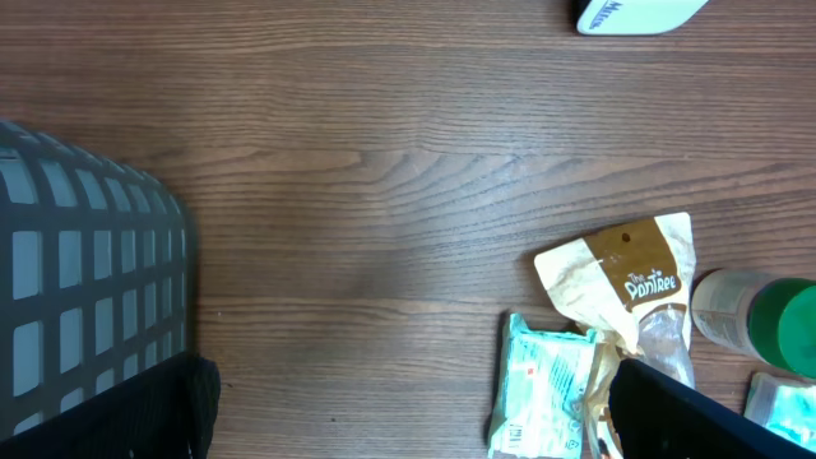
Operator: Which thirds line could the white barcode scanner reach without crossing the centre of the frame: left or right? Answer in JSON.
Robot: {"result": "right"}
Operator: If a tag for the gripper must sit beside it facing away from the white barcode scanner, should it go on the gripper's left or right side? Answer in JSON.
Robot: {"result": "left"}
